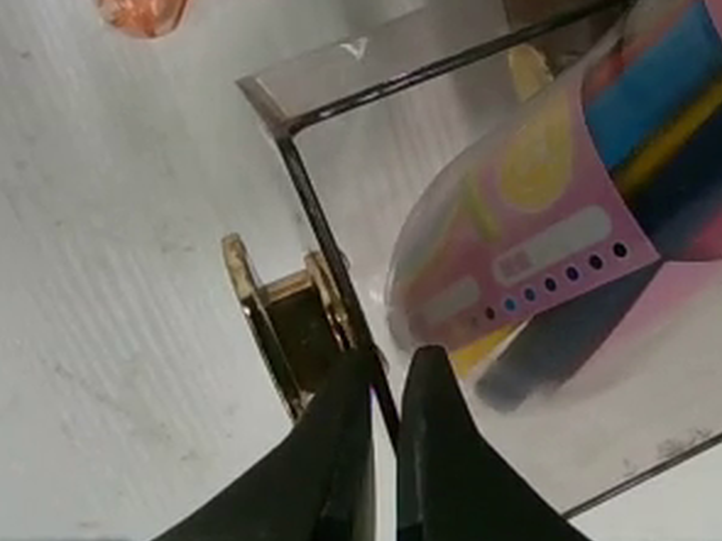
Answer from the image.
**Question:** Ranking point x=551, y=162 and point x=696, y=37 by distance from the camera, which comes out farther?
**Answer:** Checking point x=551, y=162 against point x=696, y=37, the farther from the camera turns out to be point x=551, y=162.

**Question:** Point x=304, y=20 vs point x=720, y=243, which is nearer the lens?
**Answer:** The nearer to the camera, of point x=304, y=20 and point x=720, y=243, is point x=720, y=243.

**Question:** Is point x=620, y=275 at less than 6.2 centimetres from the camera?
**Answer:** No

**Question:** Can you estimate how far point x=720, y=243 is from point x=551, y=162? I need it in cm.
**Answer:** Taking depth into account, point x=551, y=162 and point x=720, y=243 are 2.7 centimetres apart.

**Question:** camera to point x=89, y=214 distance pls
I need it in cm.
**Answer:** Point x=89, y=214 is at a depth of 26.3 centimetres.

